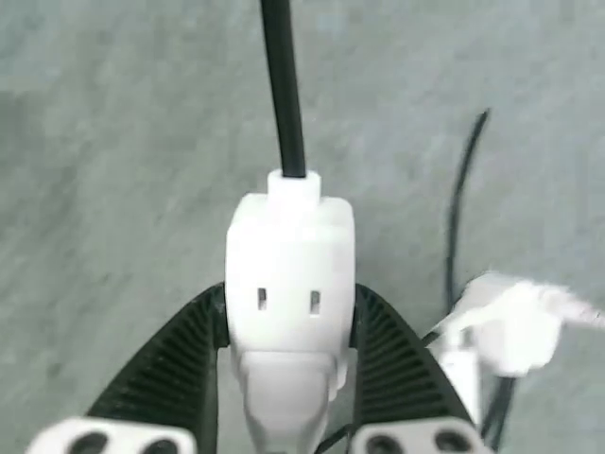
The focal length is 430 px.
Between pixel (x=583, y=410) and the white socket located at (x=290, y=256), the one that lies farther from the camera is pixel (x=583, y=410).
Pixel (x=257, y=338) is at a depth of 11.5 cm.
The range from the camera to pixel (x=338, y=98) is 21.5 cm.
